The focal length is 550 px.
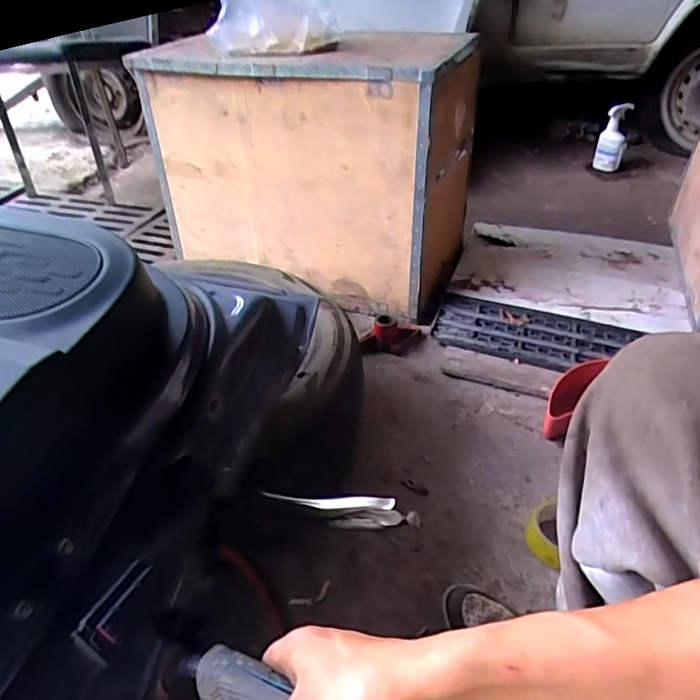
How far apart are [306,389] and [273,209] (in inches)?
23.56

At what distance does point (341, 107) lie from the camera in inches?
39.57

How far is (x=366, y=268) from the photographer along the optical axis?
1246 mm

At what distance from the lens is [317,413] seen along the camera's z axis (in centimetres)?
75.9

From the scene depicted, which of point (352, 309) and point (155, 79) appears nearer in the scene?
point (155, 79)

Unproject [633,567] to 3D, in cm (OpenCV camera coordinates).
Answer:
(17.8, 13.7, 34.4)

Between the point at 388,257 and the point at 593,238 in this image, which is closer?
the point at 388,257

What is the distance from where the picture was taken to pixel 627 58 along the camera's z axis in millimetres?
1724

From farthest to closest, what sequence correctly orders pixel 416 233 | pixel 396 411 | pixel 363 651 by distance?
pixel 416 233, pixel 396 411, pixel 363 651

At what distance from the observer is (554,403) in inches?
36.90

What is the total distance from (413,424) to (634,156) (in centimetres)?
148.4

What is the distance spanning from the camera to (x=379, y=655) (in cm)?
28.5

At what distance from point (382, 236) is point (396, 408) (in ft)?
1.249

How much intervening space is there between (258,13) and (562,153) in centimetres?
134.1

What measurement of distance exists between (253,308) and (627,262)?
1.041 metres

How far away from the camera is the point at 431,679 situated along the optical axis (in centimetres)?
26.8

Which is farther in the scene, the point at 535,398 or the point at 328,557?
the point at 535,398

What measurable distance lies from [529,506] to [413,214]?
1.952 feet

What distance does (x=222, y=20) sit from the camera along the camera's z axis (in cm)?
110.5

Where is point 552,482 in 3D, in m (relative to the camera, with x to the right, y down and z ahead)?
(0.337, 0.221, 0.910)

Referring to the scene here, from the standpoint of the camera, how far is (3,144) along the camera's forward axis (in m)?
1.836

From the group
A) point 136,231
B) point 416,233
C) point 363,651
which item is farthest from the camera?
point 136,231

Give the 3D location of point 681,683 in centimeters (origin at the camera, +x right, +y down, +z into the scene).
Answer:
(15.1, 15.2, 25.0)
